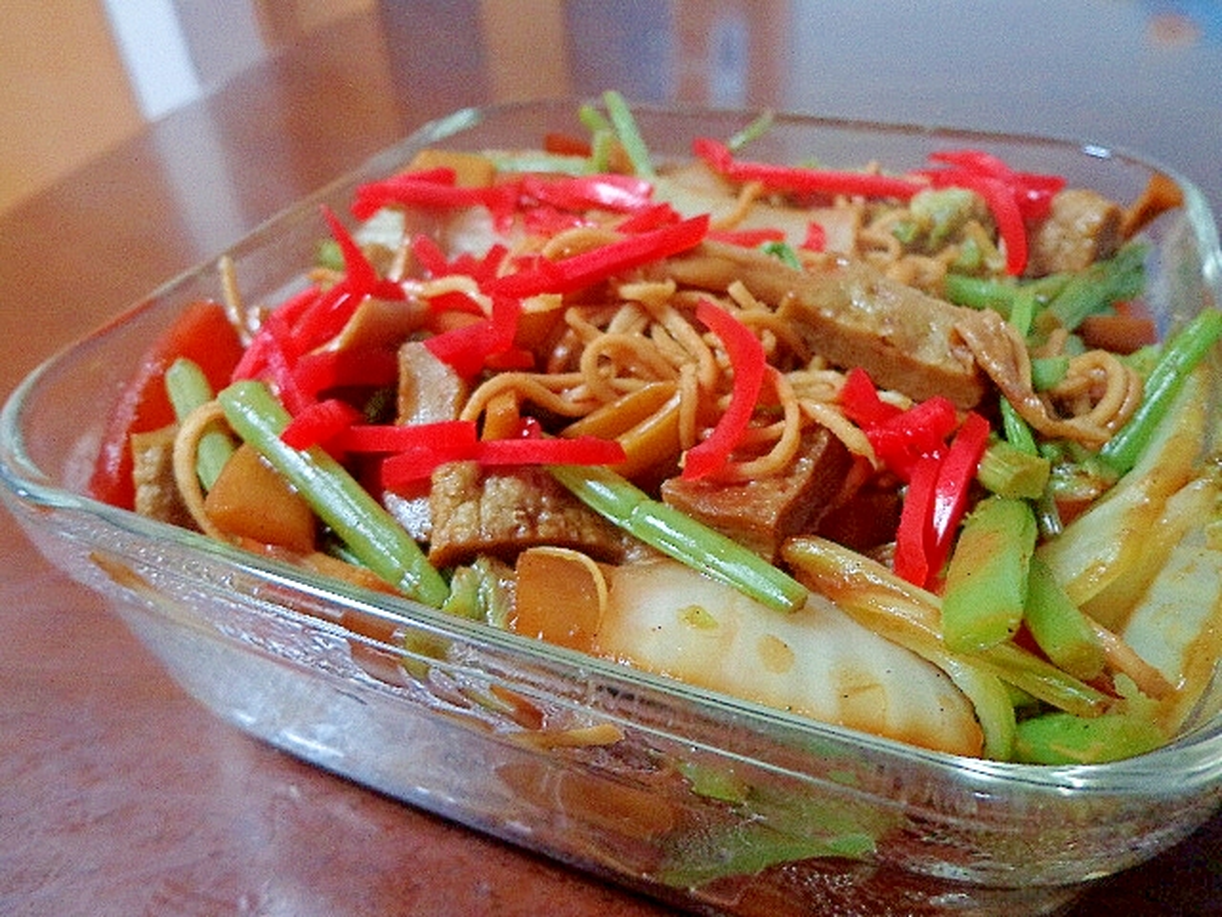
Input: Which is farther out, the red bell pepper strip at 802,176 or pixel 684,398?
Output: red bell pepper strip at 802,176
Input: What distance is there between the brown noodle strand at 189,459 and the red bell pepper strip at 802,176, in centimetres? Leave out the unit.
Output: 13.1
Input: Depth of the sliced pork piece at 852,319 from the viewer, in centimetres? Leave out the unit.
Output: 24.4
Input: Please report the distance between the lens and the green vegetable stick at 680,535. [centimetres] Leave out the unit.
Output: 22.5
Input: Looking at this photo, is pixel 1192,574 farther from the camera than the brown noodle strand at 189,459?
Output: no
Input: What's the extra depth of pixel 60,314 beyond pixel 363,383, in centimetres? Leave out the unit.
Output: 12.2
